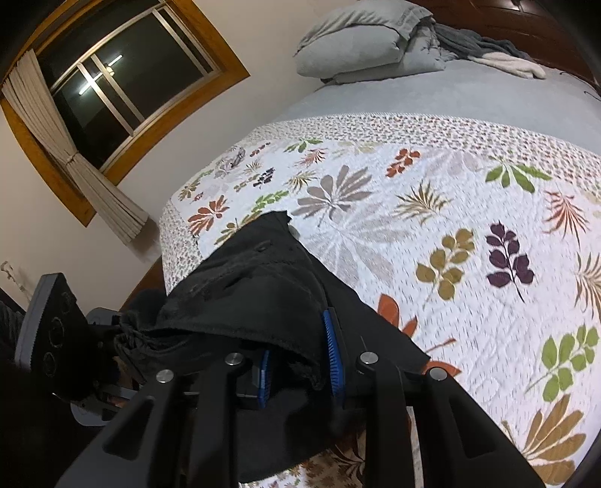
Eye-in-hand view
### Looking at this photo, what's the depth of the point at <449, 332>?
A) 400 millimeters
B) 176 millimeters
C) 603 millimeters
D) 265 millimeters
B

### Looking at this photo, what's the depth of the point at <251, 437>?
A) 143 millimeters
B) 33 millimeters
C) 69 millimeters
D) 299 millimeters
A

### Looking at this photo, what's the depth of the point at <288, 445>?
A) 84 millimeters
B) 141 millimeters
B

